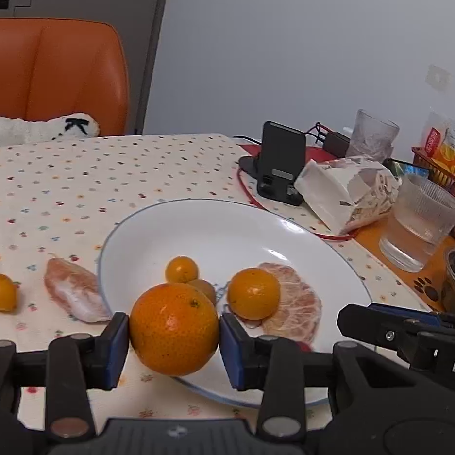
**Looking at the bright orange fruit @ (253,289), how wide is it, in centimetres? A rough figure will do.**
About 4 centimetres.

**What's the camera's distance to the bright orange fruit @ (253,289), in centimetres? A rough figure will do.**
About 24 centimetres.

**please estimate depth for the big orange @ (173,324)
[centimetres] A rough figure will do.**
About 14 centimetres.

